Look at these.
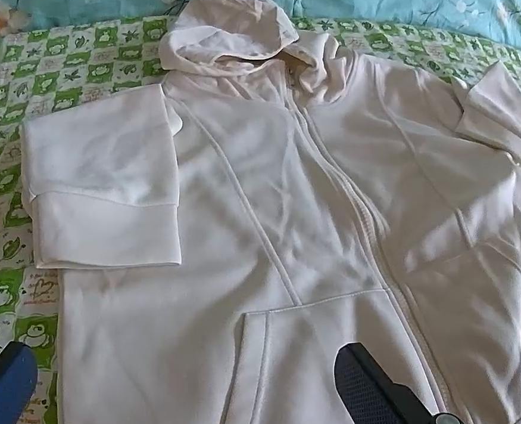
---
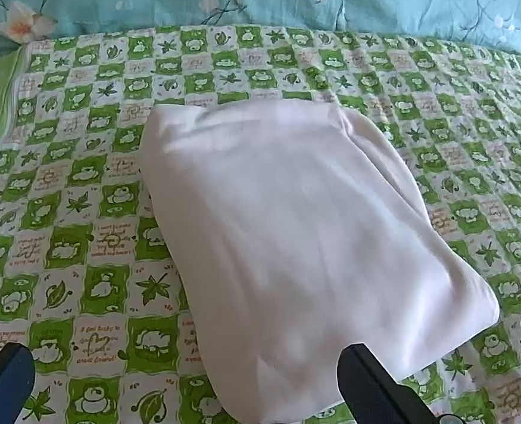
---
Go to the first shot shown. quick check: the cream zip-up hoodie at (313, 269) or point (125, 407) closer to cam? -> Point (125, 407).
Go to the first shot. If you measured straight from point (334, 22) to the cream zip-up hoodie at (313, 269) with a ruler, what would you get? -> 473 mm.
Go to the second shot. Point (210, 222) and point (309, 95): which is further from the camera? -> Point (309, 95).
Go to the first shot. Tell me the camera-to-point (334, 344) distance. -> 245 mm.
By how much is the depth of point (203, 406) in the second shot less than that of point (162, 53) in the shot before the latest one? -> 204 mm.
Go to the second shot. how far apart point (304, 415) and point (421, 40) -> 613 mm.
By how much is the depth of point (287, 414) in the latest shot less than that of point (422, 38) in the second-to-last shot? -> 407 mm.
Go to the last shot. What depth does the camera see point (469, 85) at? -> 511 mm.
